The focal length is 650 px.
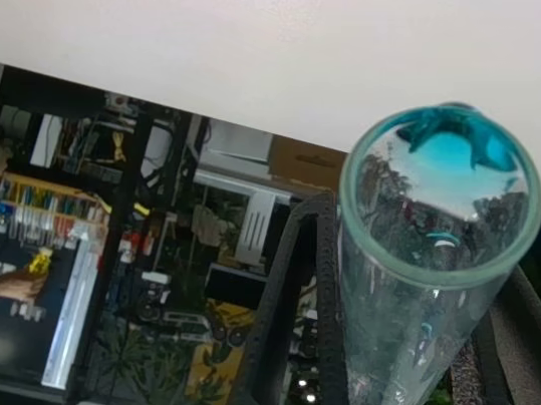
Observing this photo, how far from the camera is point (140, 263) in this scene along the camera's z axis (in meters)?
2.394

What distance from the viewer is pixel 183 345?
303.7cm

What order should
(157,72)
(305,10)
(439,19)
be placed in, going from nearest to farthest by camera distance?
(439,19) → (305,10) → (157,72)

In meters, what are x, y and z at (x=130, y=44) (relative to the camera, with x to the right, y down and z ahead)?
(-0.074, -0.085, 0.364)

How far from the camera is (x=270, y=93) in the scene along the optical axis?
1.266 ft

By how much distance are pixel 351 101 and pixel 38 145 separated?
2.264 meters

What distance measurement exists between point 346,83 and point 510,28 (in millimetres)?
115

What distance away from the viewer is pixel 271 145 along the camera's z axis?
257.5 cm

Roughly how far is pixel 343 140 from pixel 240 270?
250.0 centimetres

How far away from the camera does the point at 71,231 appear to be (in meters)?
2.271

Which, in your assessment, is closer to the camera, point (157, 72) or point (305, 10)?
point (305, 10)

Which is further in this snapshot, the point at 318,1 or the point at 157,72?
the point at 157,72

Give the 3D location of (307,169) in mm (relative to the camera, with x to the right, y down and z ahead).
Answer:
(153, -124, 2530)

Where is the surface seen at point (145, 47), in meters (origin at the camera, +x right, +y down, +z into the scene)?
(-0.067, -0.084, 0.365)

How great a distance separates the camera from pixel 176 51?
35.8 centimetres

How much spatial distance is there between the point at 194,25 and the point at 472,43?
5.18 inches

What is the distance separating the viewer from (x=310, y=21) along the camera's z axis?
0.869 feet

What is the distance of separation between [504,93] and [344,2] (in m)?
0.090

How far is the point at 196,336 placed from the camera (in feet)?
9.385

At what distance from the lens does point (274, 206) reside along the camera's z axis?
3.020 m

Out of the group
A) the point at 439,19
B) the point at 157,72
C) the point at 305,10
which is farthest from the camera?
the point at 157,72

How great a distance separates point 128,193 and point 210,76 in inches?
47.22
